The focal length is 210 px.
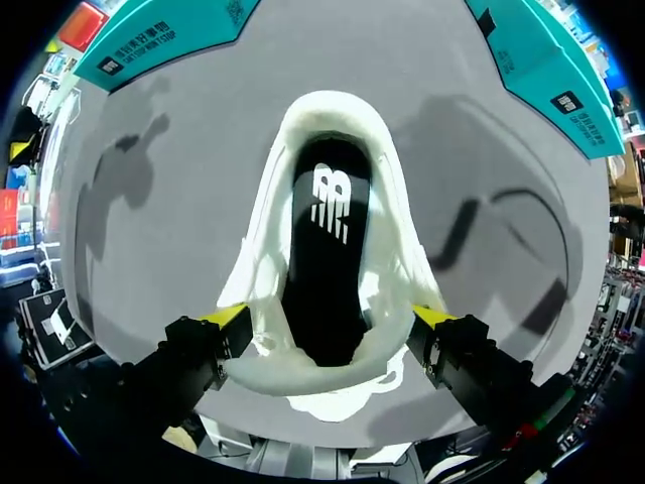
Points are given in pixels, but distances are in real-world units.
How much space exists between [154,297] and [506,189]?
1.591 ft

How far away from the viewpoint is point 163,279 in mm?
213

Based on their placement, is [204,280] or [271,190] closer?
[271,190]

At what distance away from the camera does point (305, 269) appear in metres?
0.162

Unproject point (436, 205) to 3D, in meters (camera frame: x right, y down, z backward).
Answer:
(0.112, -0.028, -0.197)

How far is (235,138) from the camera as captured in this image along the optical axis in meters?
0.200

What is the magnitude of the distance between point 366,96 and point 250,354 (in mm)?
320

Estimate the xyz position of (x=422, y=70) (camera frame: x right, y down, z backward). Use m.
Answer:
(0.117, -0.199, -0.187)

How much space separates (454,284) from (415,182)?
120mm

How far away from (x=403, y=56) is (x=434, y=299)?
0.888ft

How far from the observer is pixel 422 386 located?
0.688 ft

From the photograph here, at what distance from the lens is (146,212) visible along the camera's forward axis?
0.209 m

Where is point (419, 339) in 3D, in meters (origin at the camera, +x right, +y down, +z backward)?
(0.041, 0.047, -0.080)

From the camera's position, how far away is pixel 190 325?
6.8cm

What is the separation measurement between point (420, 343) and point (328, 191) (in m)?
0.119

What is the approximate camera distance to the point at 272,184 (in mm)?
118

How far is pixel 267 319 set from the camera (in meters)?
0.117

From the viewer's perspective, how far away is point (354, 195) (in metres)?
0.157

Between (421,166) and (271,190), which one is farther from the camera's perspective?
(421,166)

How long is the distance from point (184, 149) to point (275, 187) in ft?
0.585
